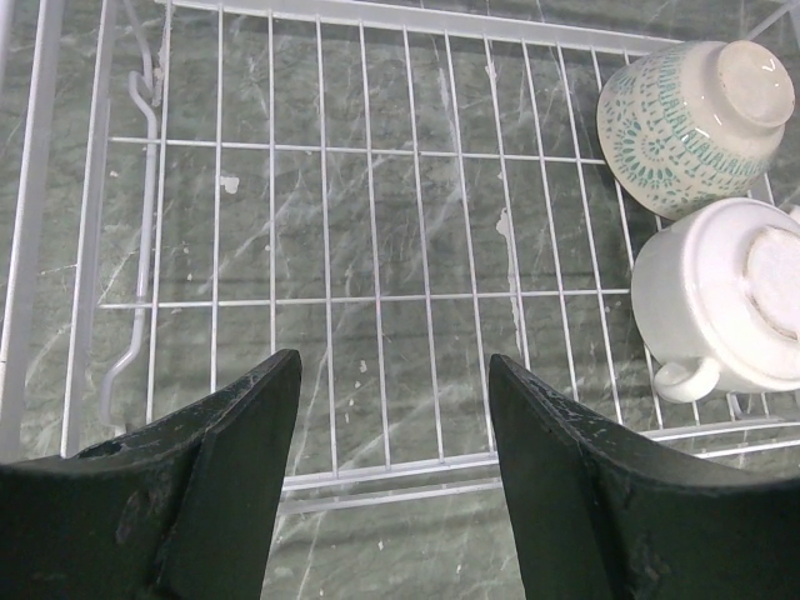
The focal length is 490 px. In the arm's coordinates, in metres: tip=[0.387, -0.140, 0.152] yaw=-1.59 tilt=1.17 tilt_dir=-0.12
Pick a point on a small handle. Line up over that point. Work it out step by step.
Small handle: at (679, 381)
Where the gripper would land: (345, 402)
Offset right in the image ~ 0.167 m
Offset up in the image ~ 0.009 m
Image right, in the arm's axes = (cos(yaw), sin(yaw)) = (cos(-1.59), sin(-1.59)) = (-0.019, -1.000)
Image up, in the arm's axes = (-sin(yaw), cos(yaw)) = (1.000, -0.019)
Move = offset right * image right + offset up * image up = 0.167 * (-0.019, -1.000) + 0.009 * (1.000, -0.019) = (0.006, -0.167) m
Goal = tip + move = (0.387, -0.140) + (0.006, -0.167) = (0.393, -0.307) m
Length of the move = sqrt(0.006**2 + (-0.167)**2) = 0.167 m
Lined up before the move (within 0.02 m)? 0.167 >= 0.02, so no
